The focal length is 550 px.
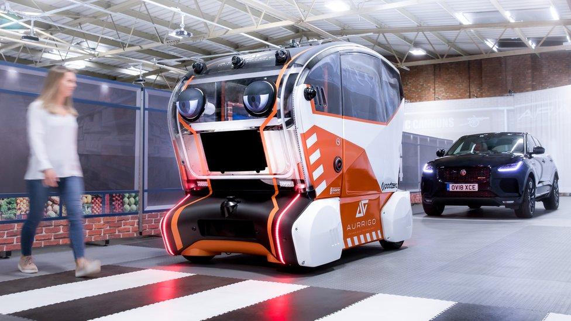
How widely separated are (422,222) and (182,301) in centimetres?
644

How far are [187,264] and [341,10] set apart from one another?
13.3m

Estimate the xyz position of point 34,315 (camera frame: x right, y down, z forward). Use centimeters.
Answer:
(-148, 92, 327)

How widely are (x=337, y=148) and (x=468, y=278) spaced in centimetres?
155

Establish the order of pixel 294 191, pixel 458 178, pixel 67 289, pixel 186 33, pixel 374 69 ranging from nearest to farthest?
1. pixel 67 289
2. pixel 294 191
3. pixel 374 69
4. pixel 458 178
5. pixel 186 33

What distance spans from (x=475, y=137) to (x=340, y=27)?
10571 mm

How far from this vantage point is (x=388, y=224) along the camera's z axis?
230 inches

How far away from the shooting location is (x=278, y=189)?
4.81 metres

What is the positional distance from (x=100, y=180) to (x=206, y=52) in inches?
664

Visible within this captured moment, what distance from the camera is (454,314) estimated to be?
10.7ft

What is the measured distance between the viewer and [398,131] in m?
6.21

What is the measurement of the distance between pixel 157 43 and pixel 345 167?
16013 millimetres

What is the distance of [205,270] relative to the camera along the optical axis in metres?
4.91

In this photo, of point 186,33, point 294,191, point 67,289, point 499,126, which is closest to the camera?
point 67,289

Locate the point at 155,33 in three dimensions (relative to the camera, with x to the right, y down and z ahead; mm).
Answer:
(-4788, -4691, 20406)

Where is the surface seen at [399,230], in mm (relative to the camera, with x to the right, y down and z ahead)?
(1236, 763, 6000)

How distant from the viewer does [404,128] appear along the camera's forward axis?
22344 millimetres

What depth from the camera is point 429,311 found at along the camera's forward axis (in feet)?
10.9

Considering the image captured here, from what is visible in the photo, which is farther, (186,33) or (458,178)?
(186,33)

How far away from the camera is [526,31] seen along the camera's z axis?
64.6 feet

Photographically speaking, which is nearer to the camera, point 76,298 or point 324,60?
point 76,298

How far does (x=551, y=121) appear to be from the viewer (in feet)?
61.8

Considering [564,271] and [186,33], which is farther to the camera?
[186,33]
